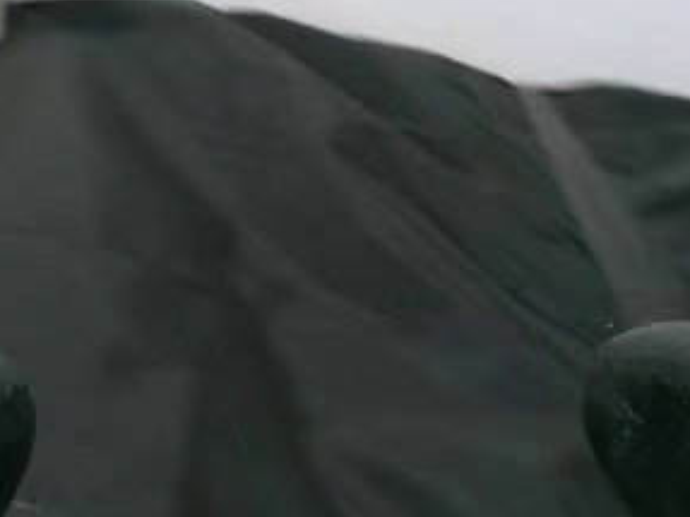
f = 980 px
Which one is closer up, pixel x=287, y=49 or pixel x=188, y=508? Answer: pixel x=188, y=508
Which one is closer up, pixel x=431, y=335 or pixel x=556, y=234? Answer: pixel x=431, y=335
Which one is closer up, pixel x=357, y=414 or pixel x=135, y=210? Answer: pixel x=357, y=414
Depth of pixel x=280, y=313 from the viewer in cm? Answer: 29.5
